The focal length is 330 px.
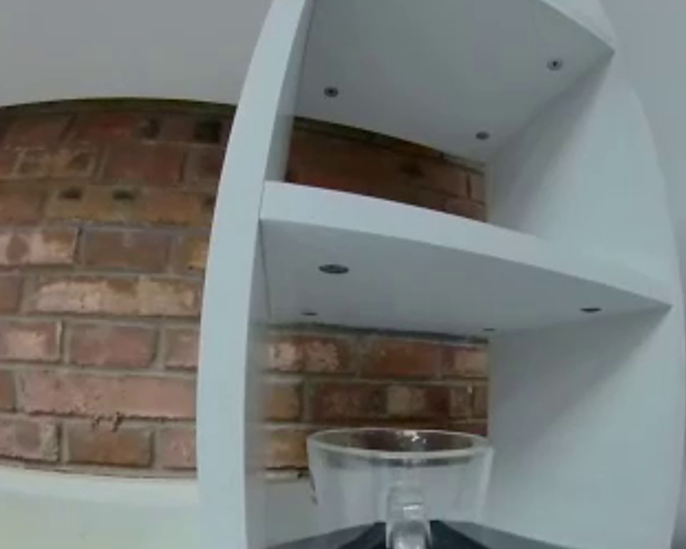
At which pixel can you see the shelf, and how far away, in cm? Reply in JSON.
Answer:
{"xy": [451, 270], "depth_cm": 15.9}

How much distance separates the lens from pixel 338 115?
0.400m

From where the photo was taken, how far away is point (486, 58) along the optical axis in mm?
293

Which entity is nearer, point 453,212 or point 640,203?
point 640,203

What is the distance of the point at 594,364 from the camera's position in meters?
0.220

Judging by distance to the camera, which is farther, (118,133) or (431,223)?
(118,133)

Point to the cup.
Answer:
(400, 461)

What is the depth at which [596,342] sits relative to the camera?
223mm

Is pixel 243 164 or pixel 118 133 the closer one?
pixel 243 164

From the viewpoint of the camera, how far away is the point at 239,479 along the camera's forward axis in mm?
92

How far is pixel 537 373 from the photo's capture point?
0.287 metres

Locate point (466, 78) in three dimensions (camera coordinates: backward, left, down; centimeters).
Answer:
(-32.2, -11.8, -20.8)

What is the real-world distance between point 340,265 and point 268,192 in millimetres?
55

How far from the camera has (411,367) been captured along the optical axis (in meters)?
0.443

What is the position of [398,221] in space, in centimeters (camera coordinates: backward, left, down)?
(-13.1, -2.1, -2.1)

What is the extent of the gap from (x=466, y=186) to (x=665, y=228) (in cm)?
37.8

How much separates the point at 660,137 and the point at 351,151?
1.896ft

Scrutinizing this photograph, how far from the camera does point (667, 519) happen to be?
0.395ft

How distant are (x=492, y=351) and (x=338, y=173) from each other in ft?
1.068
